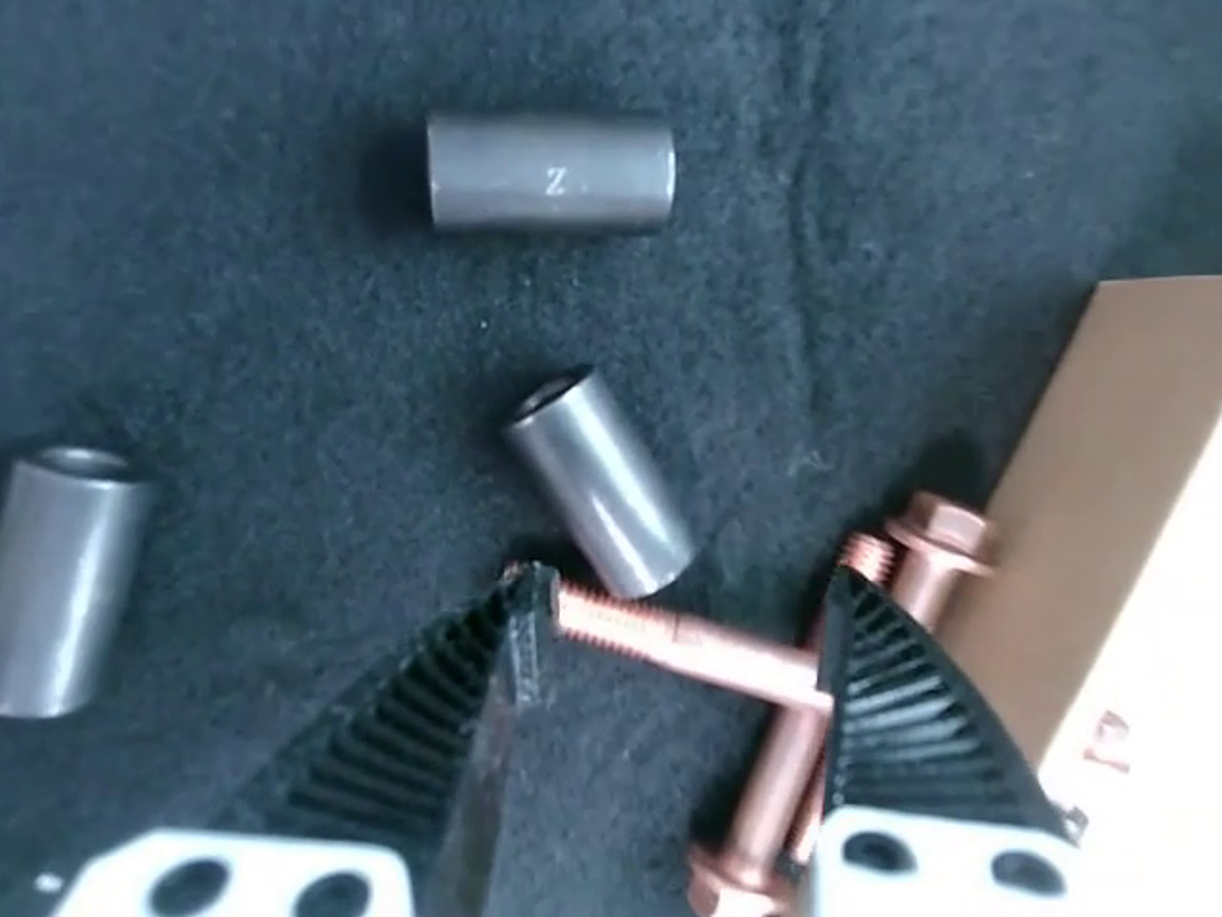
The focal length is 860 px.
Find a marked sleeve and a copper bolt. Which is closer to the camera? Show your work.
Marked sleeve: at (550, 172), depth ≈ 13.4 cm
Copper bolt: at (669, 640), depth ≈ 16.2 cm
Depths: 13.4 < 16.2
Closer to the camera: marked sleeve
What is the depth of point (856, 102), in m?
0.169
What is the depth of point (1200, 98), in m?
0.196
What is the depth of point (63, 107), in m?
0.129
